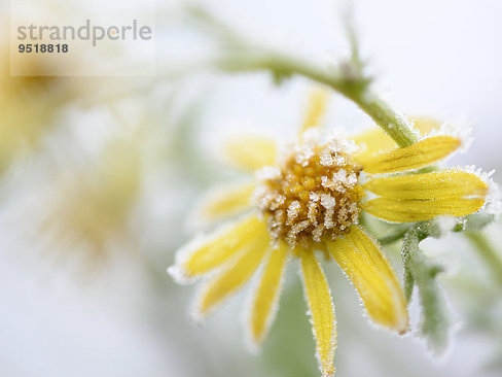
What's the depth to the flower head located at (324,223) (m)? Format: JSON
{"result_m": 0.066}
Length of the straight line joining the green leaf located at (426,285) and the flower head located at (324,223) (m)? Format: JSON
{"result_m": 0.009}
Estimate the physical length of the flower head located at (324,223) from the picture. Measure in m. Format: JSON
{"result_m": 0.022}
